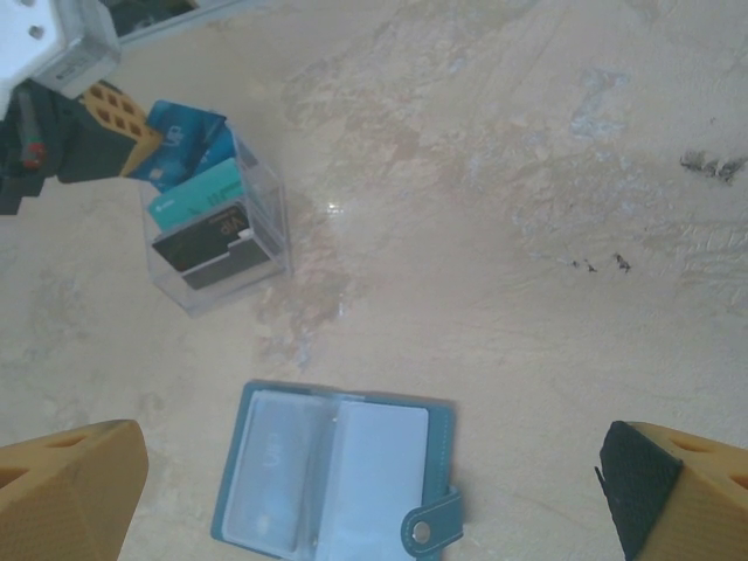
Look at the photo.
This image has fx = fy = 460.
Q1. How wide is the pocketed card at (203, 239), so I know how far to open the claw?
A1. 3.4 centimetres

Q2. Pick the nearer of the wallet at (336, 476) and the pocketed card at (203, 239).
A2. the wallet

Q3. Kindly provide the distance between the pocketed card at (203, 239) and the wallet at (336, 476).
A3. 20.1 centimetres

